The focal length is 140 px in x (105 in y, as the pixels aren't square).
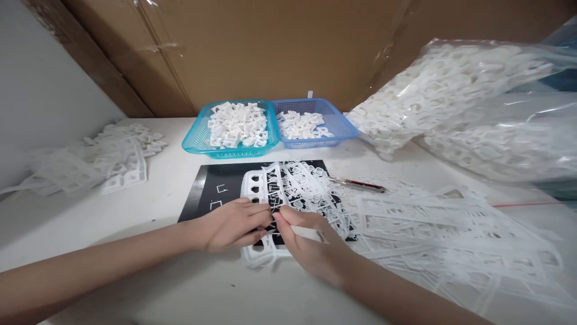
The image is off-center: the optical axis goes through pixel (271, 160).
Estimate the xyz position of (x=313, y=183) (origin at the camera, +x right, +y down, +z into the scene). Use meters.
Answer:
(0.086, 0.064, 0.289)

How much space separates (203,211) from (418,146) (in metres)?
0.55

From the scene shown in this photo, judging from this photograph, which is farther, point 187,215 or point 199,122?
point 199,122

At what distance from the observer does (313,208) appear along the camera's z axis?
10.11 inches

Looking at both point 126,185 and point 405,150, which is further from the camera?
point 405,150

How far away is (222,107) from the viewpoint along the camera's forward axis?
0.43 metres

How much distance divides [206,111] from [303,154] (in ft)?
1.07

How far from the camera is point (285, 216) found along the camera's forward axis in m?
0.19

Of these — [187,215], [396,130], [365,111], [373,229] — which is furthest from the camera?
[365,111]

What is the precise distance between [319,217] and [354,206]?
123 mm

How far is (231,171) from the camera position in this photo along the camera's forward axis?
12.90 inches

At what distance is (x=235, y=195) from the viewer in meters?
0.29

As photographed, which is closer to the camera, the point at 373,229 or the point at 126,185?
the point at 373,229

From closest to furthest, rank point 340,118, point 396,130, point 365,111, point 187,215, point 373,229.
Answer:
point 373,229
point 187,215
point 396,130
point 365,111
point 340,118

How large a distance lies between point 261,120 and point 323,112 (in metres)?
0.21

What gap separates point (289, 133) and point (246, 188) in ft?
0.72

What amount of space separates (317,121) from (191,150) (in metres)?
0.37

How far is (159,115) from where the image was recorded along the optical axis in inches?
20.04

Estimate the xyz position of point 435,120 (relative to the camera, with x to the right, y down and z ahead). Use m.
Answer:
(0.319, -0.102, 0.274)

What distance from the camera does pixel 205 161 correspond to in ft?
1.17

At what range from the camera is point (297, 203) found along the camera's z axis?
0.26 m

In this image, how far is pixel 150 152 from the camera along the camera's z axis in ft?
1.22

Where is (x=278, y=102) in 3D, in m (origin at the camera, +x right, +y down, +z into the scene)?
(0.024, -0.251, 0.466)
